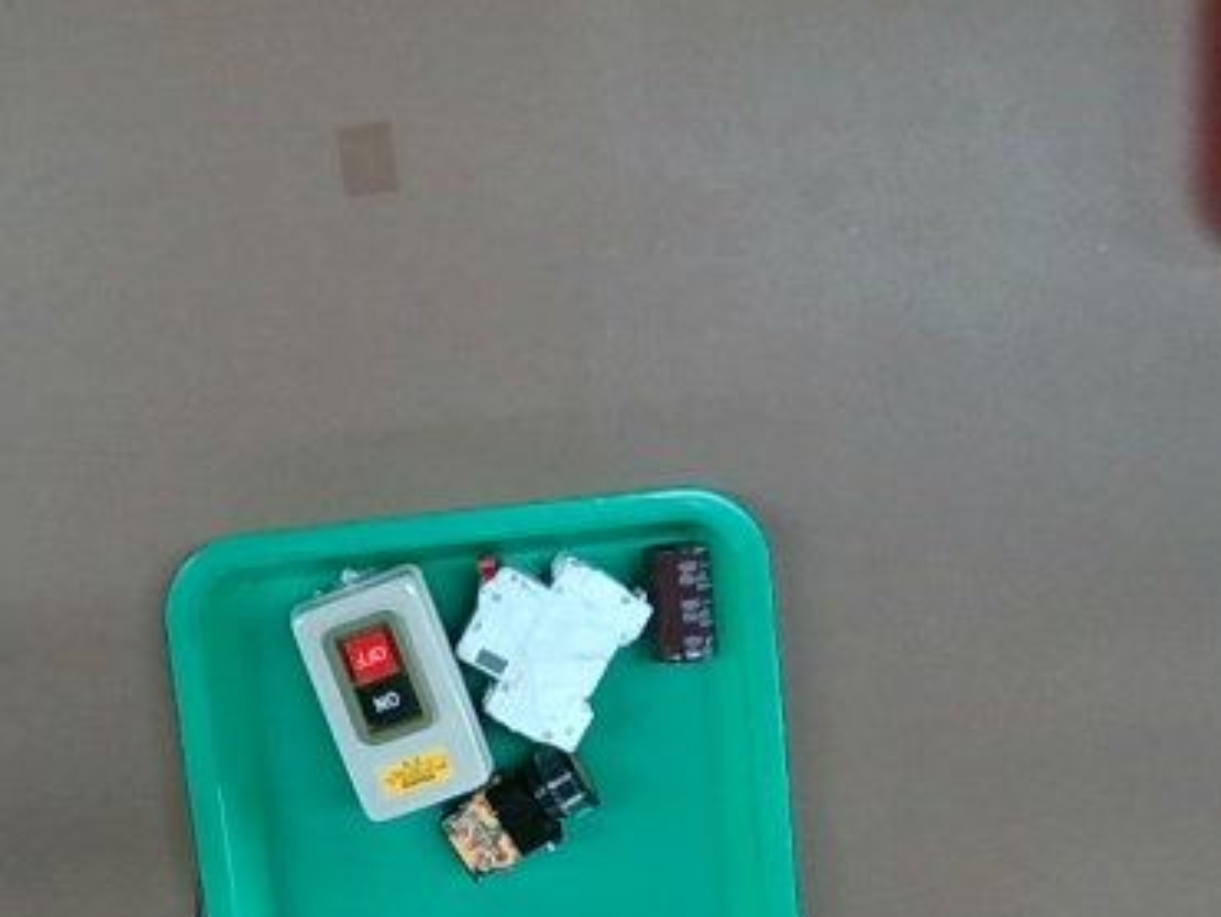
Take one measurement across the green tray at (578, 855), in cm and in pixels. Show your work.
Physical span ≈ 26.2 cm
Endpoints: (205, 893), (789, 835)
Span in pixels = sqrt((789 - 205)^2 + (893 - 835)^2) = 587 px
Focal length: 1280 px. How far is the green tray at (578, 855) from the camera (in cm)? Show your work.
Distance from the camera = focal length * physical span / span in pixels = 1280 * 26.2 / 587 = 57.1 cm
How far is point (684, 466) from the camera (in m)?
0.575
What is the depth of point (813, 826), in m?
0.597
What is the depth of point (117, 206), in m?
0.562
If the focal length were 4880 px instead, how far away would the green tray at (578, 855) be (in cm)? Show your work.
Distance from the camera = focal length * physical span / span in pixels = 4880 * 26.2 / 587 = 217.8 cm
